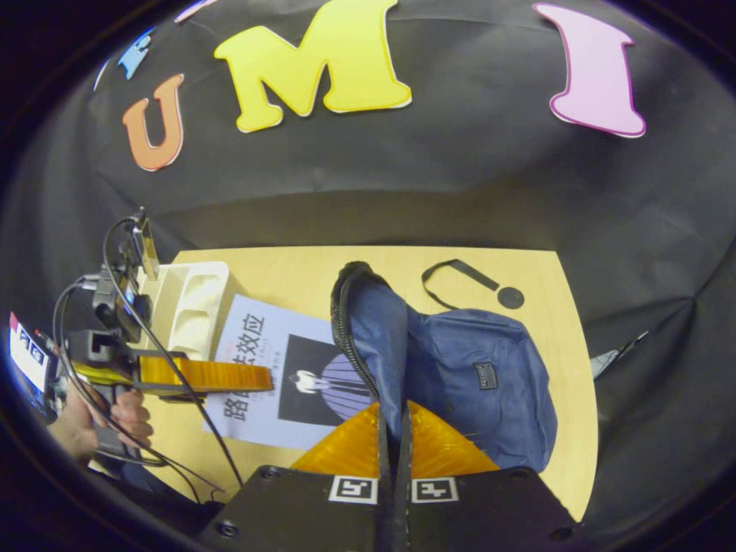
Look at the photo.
- Estimate depth: point (312, 104).
A. 19.7 centimetres
B. 42.3 centimetres
- B. 42.3 centimetres
- Does point (333, 437) lie beyond 20 centimetres of the camera?
A. No
B. Yes
- A. No
- Need the closer of point (512, 481) and the wooden table seen at (295, 267) to the camera.
A. the wooden table seen at (295, 267)
B. point (512, 481)
- B. point (512, 481)
- Of point (404, 160) and the bookshelf seen at (193, 306), which one is farther from the camera?
A. point (404, 160)
B. the bookshelf seen at (193, 306)
- A. point (404, 160)
